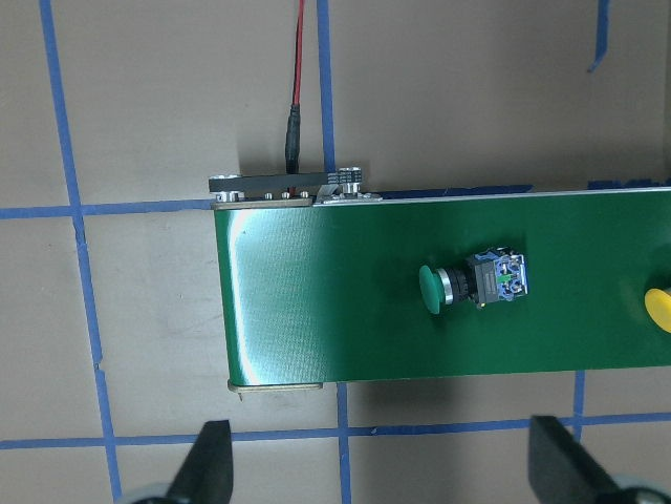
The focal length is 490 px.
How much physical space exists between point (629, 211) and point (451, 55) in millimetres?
197

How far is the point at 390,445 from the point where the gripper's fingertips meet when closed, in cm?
37.2

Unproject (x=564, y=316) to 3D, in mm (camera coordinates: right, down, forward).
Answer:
(185, 51, 398)

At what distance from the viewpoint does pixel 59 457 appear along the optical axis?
50.2cm

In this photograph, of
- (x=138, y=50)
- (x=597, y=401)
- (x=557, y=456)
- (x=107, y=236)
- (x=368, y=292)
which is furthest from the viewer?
(x=597, y=401)

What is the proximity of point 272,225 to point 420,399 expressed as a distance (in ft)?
0.797

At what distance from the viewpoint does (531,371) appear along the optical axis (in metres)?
0.406

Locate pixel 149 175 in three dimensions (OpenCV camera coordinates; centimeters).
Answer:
(-17.3, -7.2, 44.6)

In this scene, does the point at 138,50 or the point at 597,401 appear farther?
the point at 597,401

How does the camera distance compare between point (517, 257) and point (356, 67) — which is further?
point (356, 67)

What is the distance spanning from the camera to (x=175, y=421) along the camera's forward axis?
1.625ft

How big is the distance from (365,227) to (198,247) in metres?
0.172

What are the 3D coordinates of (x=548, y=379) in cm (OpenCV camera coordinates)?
(21.1, 12.6, 48.8)

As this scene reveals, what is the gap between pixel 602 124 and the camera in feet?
1.443

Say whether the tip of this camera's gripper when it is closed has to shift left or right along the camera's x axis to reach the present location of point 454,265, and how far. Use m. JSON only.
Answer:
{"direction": "right", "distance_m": 0.081}

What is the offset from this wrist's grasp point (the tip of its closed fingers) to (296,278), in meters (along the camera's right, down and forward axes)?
(-0.046, -0.037, 0.232)

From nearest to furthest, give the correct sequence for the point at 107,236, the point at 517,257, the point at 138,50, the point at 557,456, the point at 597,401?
the point at 557,456 → the point at 517,257 → the point at 138,50 → the point at 107,236 → the point at 597,401

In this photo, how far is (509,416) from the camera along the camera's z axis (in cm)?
49.6

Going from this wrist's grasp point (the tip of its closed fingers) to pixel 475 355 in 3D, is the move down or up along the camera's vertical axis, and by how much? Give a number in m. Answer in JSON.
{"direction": "down", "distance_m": 0.027}

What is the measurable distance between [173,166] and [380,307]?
227 mm

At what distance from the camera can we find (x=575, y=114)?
1.438 ft

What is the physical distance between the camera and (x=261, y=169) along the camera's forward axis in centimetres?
44.6

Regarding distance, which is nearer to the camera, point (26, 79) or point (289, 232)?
point (289, 232)

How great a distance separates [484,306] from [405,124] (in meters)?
0.175

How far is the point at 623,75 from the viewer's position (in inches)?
16.99

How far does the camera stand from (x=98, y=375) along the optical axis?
0.485 metres

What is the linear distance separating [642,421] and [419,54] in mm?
429
